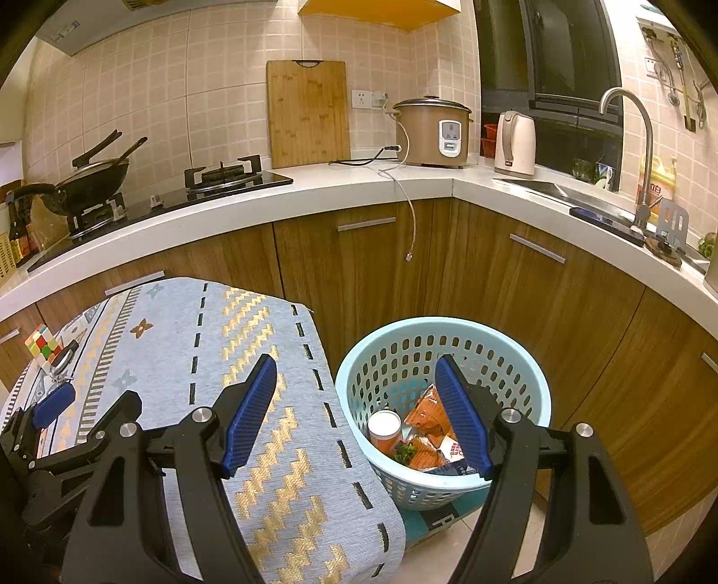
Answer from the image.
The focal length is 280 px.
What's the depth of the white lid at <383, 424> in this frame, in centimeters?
39.8 cm.

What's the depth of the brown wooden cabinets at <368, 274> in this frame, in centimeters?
65.6 cm.

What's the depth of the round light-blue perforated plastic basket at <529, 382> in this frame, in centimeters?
30.1 cm.

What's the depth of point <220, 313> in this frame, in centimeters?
32.1 cm.

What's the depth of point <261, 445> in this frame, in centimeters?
18.0 cm.

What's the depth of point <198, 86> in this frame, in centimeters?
65.2 cm.

